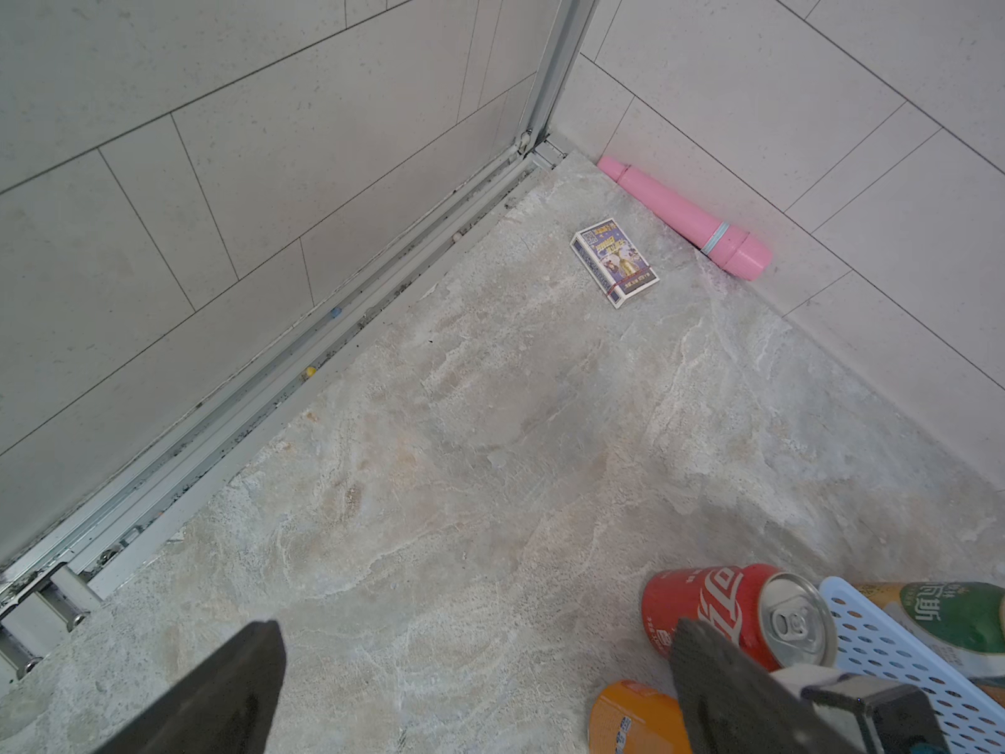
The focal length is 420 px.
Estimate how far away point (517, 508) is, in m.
0.341
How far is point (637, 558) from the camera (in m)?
0.351
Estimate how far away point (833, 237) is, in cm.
45.8
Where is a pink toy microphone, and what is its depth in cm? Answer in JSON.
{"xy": [725, 242], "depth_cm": 49.0}
